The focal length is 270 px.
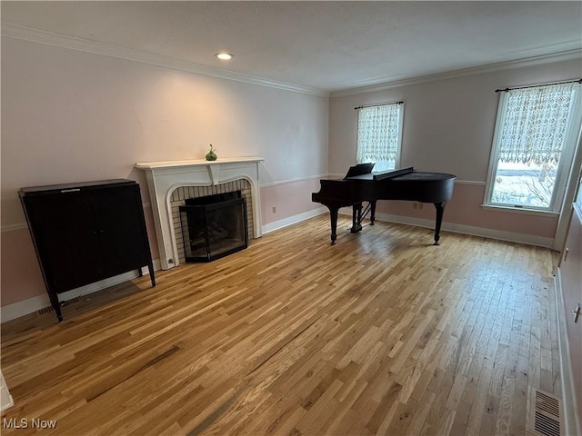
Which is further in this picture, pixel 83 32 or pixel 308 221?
pixel 308 221

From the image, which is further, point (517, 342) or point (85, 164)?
point (85, 164)

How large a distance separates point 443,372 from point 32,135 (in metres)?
3.77

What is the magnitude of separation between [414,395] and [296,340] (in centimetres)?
84

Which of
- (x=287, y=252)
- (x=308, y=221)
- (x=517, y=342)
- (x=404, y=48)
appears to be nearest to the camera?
(x=517, y=342)

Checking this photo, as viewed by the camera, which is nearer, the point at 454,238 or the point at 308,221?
the point at 454,238

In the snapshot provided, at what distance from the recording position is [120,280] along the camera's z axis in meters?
3.03

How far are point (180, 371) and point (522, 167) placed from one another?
4740 millimetres

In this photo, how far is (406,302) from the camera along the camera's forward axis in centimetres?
252

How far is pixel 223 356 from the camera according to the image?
193 cm

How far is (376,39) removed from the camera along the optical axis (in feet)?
8.75

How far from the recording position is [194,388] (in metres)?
1.68

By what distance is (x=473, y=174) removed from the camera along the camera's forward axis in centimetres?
415

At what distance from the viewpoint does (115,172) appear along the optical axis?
290cm

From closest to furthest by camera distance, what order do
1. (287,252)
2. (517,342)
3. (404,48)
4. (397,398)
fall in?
(397,398) → (517,342) → (404,48) → (287,252)

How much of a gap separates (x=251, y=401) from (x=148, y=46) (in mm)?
3303

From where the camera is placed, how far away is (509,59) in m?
3.46

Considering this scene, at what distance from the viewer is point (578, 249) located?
6.96 ft

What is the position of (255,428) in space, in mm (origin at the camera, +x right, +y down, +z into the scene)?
(-192, 1128, 1438)

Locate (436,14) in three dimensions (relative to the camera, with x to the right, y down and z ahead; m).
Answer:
(1.18, -1.64, 2.17)

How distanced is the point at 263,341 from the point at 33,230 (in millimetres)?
2052

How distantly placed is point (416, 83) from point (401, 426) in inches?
184

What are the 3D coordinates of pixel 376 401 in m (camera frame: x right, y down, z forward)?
(0.50, 1.07, 1.57)
